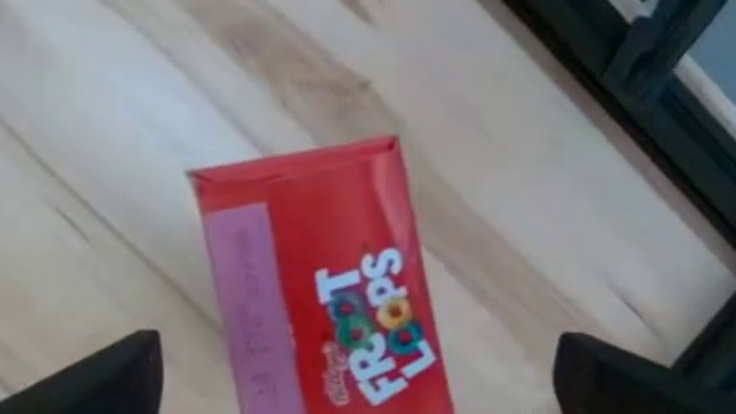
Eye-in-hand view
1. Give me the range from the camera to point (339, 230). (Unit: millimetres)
approximately 121 mm
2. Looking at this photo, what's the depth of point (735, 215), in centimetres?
approximately 25.4 cm
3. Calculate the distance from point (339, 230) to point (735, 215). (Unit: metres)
approximately 0.203 m
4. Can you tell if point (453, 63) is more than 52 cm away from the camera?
no
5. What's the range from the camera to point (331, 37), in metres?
approximately 0.248 m
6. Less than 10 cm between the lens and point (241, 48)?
no
